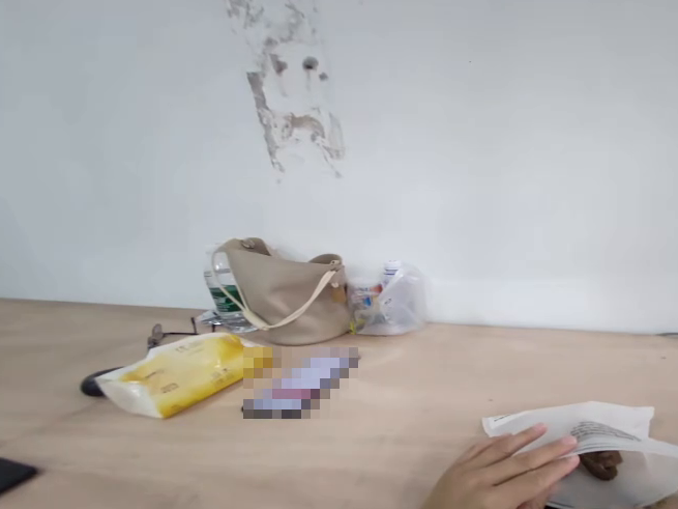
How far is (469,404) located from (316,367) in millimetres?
247

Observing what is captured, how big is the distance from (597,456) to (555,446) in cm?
9.2

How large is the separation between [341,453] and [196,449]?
0.16 m

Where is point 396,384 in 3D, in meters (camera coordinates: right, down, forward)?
(0.067, 0.235, 0.431)

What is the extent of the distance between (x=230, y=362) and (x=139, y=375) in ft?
0.29

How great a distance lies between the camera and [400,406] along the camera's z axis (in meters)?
0.38

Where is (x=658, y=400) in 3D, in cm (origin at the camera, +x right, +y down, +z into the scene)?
(37.1, 23.3, 26.0)

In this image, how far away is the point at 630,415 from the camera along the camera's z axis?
0.715 ft

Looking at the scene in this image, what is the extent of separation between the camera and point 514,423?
0.27 meters

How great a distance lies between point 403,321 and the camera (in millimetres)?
579

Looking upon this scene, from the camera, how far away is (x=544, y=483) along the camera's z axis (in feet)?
0.52

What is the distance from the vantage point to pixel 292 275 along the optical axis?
58.1 centimetres

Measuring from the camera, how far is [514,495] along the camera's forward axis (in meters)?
0.16

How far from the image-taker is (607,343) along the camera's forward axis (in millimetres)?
426

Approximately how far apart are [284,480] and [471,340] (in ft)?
1.18

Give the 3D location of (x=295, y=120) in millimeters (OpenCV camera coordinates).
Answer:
(-53, -287, 680)

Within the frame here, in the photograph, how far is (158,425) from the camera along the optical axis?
0.46 m
